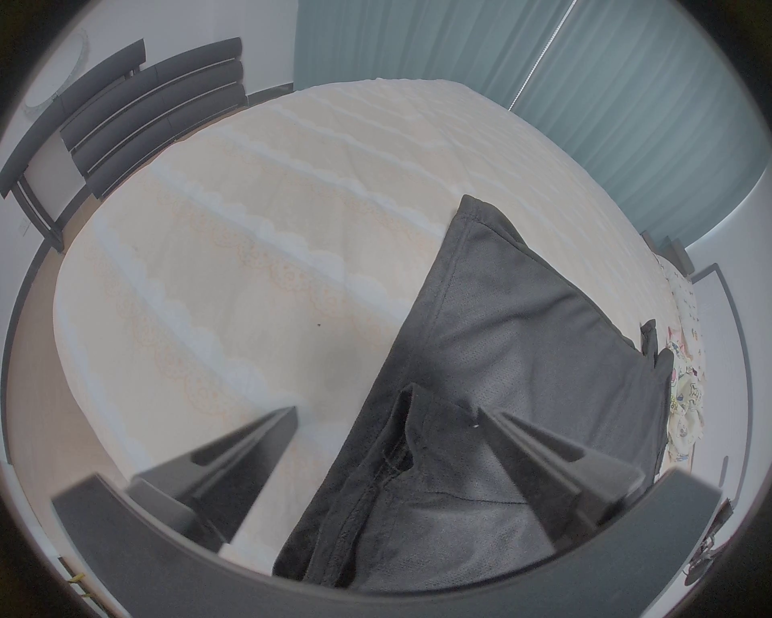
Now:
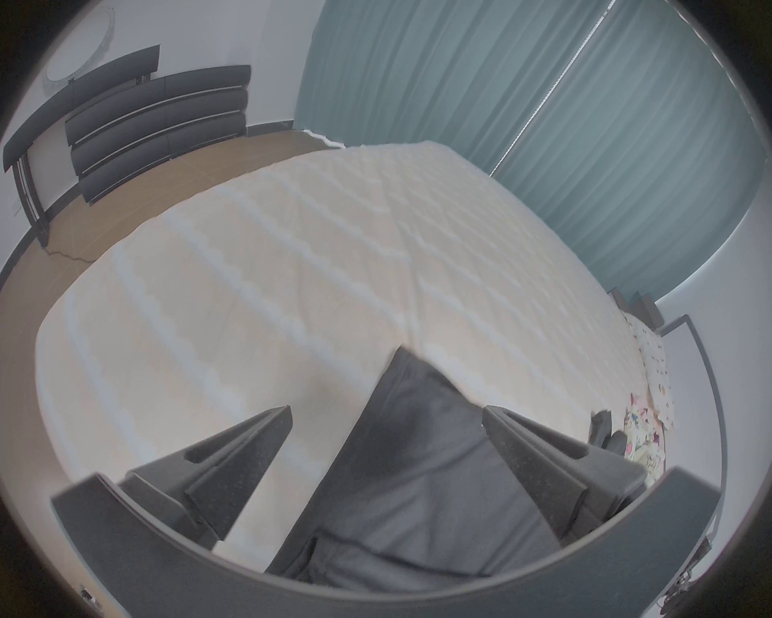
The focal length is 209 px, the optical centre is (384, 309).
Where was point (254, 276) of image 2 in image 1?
[303, 156]
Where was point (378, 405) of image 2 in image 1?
[455, 249]
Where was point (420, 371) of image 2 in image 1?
[489, 224]
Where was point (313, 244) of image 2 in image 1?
[355, 136]
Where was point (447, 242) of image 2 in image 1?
[482, 146]
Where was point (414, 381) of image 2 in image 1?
[486, 231]
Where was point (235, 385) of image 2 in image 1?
[292, 233]
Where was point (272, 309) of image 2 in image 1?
[326, 176]
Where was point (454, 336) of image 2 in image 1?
[510, 212]
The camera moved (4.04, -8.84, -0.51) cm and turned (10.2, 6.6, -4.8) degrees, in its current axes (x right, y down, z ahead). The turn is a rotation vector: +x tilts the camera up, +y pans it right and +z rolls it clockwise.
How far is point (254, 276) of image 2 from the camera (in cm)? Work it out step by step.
In image 1: (303, 156)
Lens distortion: too large to triangulate
Depth: about 18.1 cm
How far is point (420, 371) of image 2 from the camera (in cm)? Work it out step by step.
In image 1: (489, 224)
Lens distortion: too large to triangulate
Depth: about 17.6 cm
